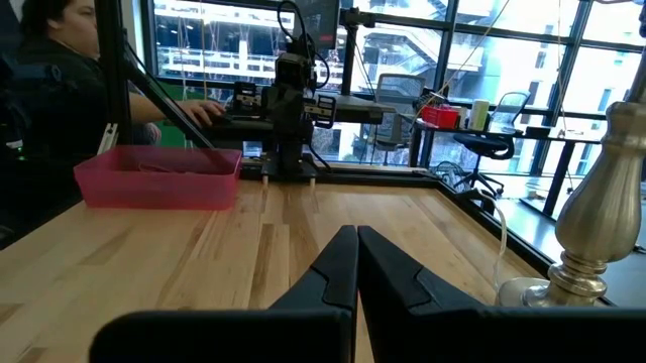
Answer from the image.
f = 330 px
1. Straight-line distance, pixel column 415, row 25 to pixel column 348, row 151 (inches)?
58.7 inches
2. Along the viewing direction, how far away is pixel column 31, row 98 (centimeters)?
73.4 centimeters
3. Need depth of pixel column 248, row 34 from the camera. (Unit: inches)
128.7 inches
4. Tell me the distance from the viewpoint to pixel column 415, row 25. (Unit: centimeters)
341.7 centimeters
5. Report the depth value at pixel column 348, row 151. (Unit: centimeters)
346.0 centimeters
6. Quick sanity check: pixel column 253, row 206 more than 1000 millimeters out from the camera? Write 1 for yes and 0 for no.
0
